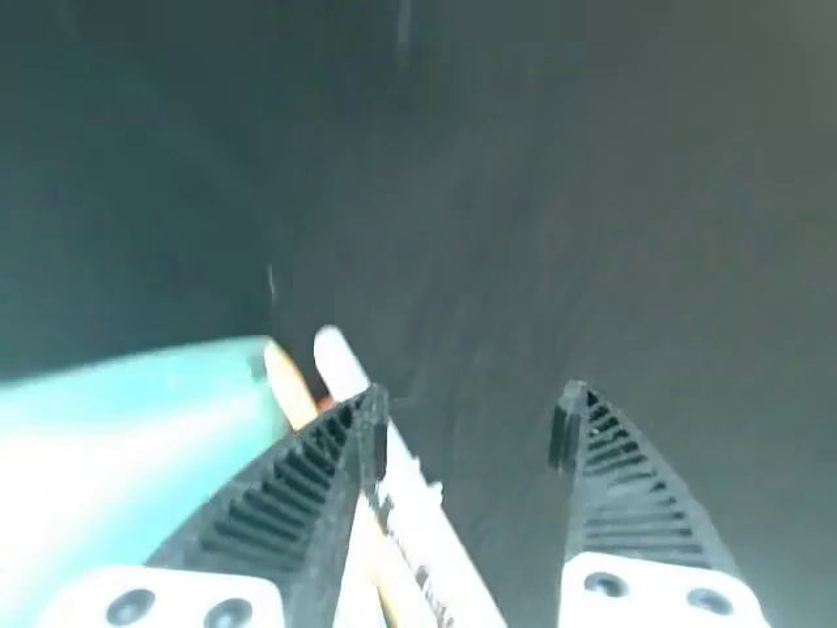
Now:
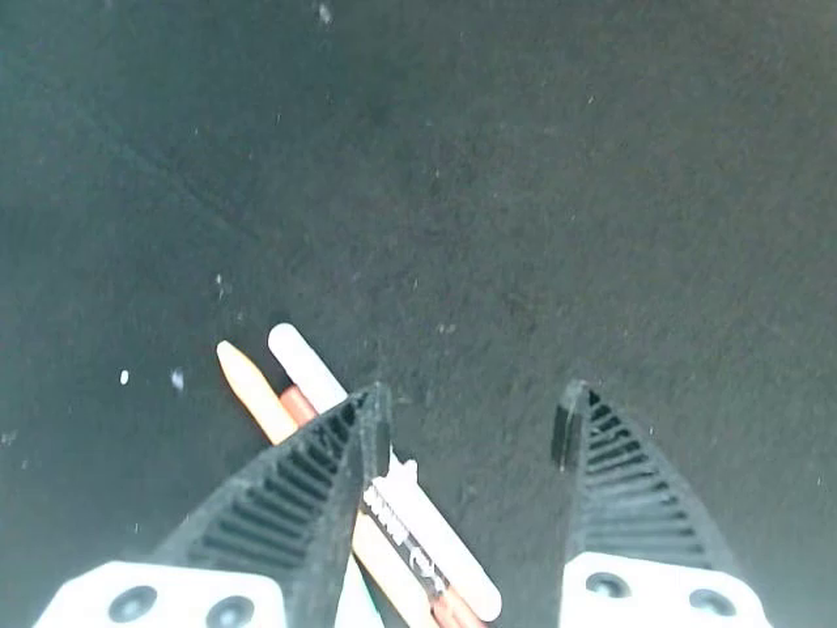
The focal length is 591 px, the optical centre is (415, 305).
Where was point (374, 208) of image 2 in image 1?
[416, 223]
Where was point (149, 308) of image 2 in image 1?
[199, 301]
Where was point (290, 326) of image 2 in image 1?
[331, 328]
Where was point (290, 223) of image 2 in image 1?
[337, 230]
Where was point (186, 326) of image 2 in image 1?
[232, 321]
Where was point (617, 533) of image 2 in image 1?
on the gripper
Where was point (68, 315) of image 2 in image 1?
[121, 304]
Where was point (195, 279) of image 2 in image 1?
[244, 277]
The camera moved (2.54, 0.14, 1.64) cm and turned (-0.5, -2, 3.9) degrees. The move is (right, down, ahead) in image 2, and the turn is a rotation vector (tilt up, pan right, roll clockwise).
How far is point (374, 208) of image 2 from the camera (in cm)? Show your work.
Match in image 1: (416, 223)
Lens distortion: small
Without the rotation = (416, 223) rotated by (0.5, 2, -3.9) degrees = (431, 217)
Parallax in x = 431 − 374 = 57 px
Pixels from centre = 431 − 415 = 16 px
Depth = (focal length × move right − pixels from centre × move ahead) / parallax = (591 × 2.54 − 16 × 1.64) / 57 = (1501.14 − 26.24) / 57 = 1474.9 / 57 = 25.9 cm
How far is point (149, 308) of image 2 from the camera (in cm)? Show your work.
Match in image 1: (199, 301)
Lens distortion: small
Without the rotation = (199, 301) rotated by (0.5, 2, -3.9) degrees = (222, 310)
Parallax in x = 222 − 149 = 73 px
Pixels from centre = 222 − 415 = -193 px
Depth = (focal length × move right − pixels from centre × move ahead) / parallax = (591 × 2.54 − (-193) × 1.64) / 73 = (1501.14 − (-316.52)) / 73 = 1817.66 / 73 = 24.9 cm
